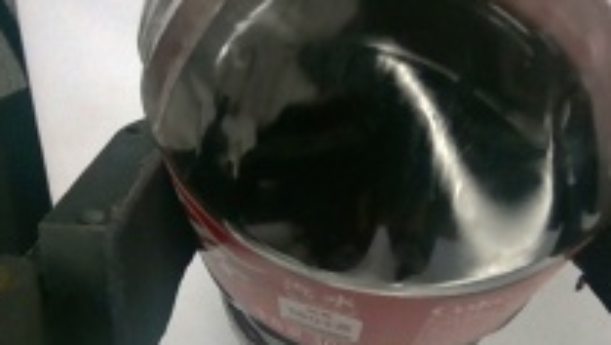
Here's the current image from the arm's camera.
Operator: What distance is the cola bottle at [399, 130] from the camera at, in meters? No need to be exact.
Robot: 0.07 m
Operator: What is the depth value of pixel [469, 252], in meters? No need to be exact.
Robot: 0.07 m
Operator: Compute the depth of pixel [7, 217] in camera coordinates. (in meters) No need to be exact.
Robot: 0.33 m
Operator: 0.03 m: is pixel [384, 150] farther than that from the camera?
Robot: yes
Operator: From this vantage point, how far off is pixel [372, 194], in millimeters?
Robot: 70 mm
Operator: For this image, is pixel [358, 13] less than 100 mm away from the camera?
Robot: yes
